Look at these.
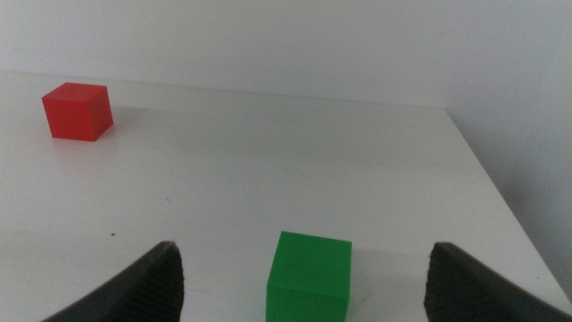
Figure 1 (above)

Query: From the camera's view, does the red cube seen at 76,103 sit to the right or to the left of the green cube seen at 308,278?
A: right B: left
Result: B: left
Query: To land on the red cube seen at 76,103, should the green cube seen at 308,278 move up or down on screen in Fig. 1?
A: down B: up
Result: B: up
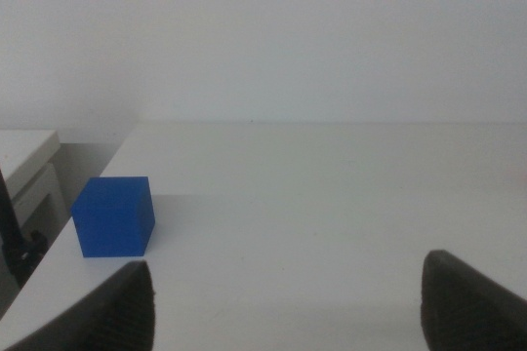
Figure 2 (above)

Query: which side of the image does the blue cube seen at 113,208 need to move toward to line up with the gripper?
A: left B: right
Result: B: right
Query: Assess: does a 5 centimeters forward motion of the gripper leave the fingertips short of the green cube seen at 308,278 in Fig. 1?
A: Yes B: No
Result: A: Yes
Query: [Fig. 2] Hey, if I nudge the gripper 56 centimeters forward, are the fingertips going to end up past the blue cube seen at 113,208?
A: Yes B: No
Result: A: Yes
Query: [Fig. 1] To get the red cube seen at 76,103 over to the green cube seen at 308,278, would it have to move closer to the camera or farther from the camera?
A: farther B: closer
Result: B: closer
